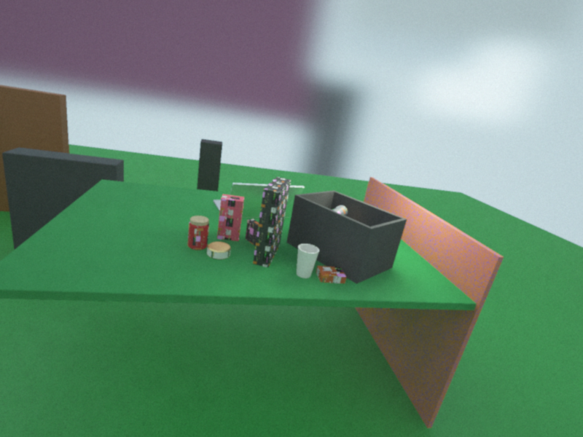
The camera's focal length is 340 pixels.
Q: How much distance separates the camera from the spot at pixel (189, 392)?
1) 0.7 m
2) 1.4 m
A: 2
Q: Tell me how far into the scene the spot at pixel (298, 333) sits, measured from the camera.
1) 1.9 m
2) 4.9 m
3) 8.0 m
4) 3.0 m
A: 1
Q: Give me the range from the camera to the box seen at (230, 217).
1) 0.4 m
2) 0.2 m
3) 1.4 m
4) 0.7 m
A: 3
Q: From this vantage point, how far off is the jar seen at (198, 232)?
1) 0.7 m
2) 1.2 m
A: 2
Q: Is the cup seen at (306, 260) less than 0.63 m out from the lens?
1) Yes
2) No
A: 2
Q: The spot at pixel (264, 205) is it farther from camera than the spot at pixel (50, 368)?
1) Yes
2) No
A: 2
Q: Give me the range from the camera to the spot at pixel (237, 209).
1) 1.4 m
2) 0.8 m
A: 1
